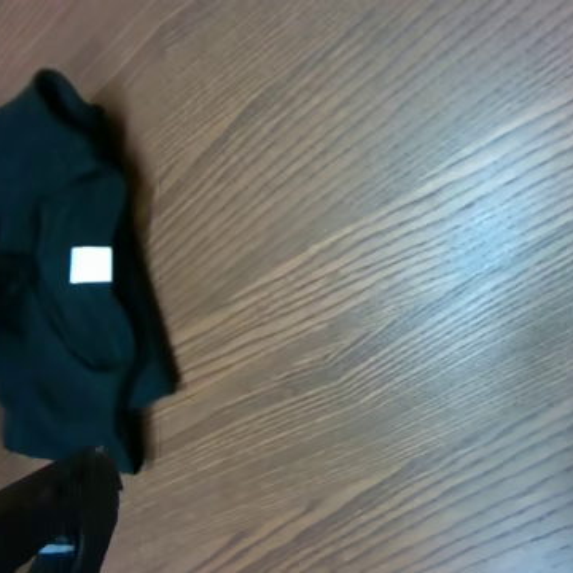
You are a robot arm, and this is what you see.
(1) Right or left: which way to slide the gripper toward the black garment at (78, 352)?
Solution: Left
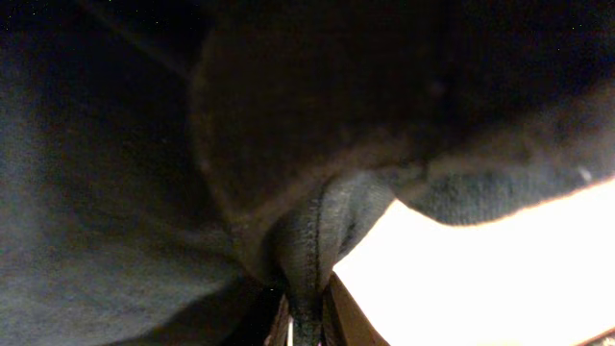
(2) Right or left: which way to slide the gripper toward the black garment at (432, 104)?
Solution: Right
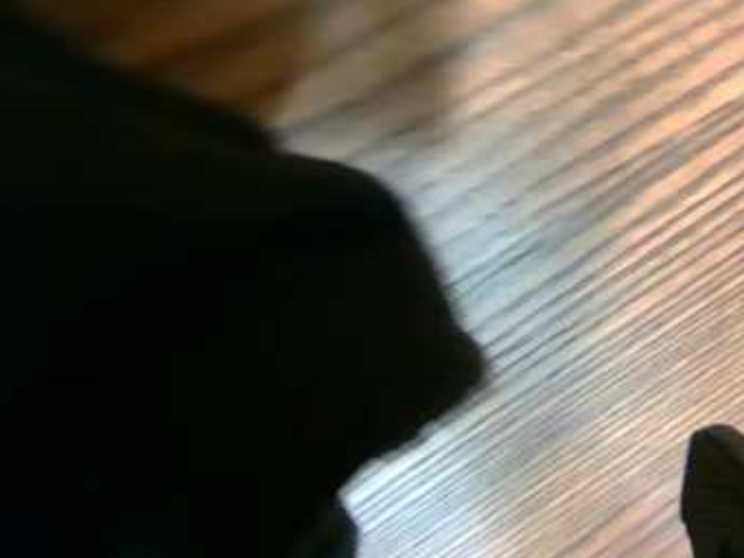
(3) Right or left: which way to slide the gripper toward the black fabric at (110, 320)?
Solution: Left
